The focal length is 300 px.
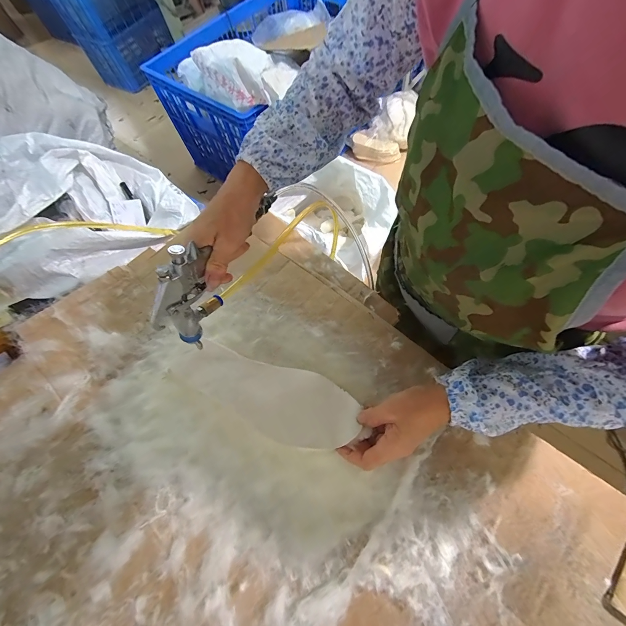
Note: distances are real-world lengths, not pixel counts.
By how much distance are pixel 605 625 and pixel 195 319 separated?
55.5cm

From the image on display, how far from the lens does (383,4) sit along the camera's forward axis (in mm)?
247

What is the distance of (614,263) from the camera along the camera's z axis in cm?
15.8

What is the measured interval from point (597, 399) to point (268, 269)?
434 mm

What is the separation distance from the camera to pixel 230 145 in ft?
4.215

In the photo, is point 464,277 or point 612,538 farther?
point 612,538

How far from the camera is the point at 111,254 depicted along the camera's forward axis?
2.002 ft

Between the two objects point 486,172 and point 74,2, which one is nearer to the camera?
point 486,172

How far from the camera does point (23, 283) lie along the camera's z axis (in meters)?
0.560

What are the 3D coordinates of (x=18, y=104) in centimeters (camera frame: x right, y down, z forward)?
(-80.0, -56.5, 80.2)

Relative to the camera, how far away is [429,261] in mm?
275

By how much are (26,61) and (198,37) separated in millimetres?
826

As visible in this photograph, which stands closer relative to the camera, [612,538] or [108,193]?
[612,538]

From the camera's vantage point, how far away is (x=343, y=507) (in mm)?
346

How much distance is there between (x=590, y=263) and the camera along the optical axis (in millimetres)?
168

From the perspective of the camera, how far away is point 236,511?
350 mm

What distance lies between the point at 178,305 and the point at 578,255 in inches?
13.07

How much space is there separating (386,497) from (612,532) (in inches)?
10.38

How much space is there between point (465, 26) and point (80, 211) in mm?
757

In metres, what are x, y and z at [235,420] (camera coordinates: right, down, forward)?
(-0.098, 0.137, 0.377)

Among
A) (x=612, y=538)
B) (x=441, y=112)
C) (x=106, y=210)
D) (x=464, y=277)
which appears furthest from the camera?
(x=106, y=210)

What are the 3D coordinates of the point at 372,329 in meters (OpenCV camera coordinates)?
(0.089, 0.024, 0.444)

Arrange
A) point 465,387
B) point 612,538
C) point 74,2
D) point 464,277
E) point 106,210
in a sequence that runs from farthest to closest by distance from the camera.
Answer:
point 74,2
point 106,210
point 612,538
point 465,387
point 464,277
